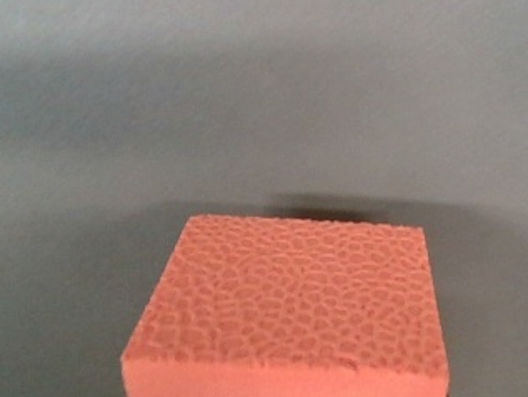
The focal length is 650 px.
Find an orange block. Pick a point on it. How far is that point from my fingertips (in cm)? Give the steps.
Where the fingertips would meet: at (296, 381), depth: about 16.4 cm
Orange block: at (285, 359), depth: about 11.3 cm
Ahead = object depth - fingertip depth = 11.3 - 16.4 = -5.1 cm
Right of the fingertips: about 0.1 cm
Down from the fingertips: about -2.2 cm
Distance = sqrt(ahead^2 + right^2 + down^2) = sqrt((-5.1)^2 + 0.1^2 + (-2.2)^2) = 5.6 cm
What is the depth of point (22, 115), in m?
0.192
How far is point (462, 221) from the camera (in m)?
0.185
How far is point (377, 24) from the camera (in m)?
0.174
